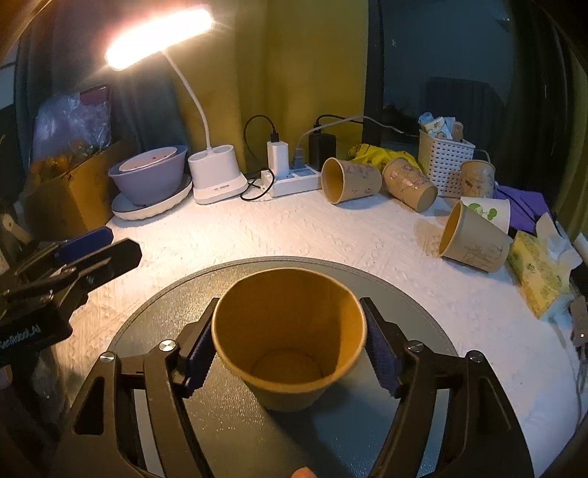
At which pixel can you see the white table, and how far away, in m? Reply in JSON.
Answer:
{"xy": [294, 235], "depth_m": 0.291}

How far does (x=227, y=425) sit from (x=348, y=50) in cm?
50.5

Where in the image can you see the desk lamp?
[157,39]

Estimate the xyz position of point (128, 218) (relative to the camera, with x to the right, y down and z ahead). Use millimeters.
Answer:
(-286, -39, 321)

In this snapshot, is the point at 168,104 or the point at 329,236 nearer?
the point at 329,236

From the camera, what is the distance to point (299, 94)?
1.127 feet

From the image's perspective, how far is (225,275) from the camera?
23.2 centimetres

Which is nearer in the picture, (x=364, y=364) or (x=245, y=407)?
(x=245, y=407)

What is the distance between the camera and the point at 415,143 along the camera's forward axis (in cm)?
41.9

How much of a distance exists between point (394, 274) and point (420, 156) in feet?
1.009

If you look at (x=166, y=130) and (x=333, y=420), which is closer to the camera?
(x=333, y=420)

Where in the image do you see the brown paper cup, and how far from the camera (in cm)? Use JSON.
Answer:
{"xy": [290, 338], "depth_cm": 14.0}

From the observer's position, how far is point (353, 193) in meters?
0.333

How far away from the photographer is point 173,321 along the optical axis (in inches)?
7.17

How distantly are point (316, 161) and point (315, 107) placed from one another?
4.03 inches

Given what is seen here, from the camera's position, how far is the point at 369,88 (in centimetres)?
38.0

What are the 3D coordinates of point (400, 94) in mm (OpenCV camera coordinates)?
(268, -358, 423)

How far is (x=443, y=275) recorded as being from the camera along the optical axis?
0.216 meters

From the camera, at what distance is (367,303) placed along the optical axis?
106 millimetres

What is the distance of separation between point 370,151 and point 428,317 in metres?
0.308

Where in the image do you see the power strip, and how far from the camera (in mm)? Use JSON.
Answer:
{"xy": [294, 182], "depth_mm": 379}
